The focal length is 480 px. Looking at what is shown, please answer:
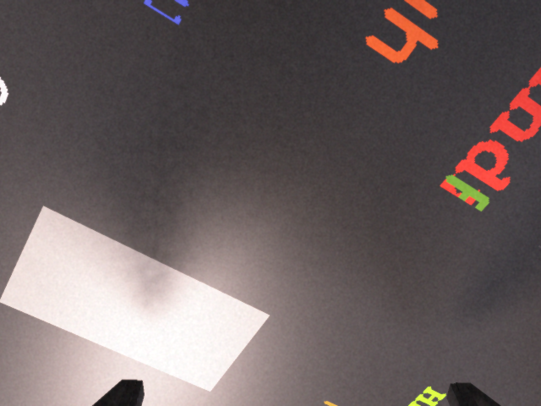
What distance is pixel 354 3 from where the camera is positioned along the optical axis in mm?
89

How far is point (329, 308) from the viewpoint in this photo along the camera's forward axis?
120mm

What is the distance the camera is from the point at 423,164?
0.103 m

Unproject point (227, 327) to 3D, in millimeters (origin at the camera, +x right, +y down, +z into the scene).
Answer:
(-11, 31, 122)

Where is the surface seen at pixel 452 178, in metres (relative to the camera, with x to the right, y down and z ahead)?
(0.039, -0.005, 0.105)

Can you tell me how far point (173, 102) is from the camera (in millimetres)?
96

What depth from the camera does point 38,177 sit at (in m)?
0.102

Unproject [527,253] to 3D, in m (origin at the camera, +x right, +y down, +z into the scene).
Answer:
(0.060, 0.012, 0.114)

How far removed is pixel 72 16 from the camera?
0.289ft

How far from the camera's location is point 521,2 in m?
0.089

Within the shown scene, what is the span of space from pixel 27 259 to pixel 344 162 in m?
0.076

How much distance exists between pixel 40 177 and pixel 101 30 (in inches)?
1.36

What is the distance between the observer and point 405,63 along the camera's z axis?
9.4cm

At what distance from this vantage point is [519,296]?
0.392 ft
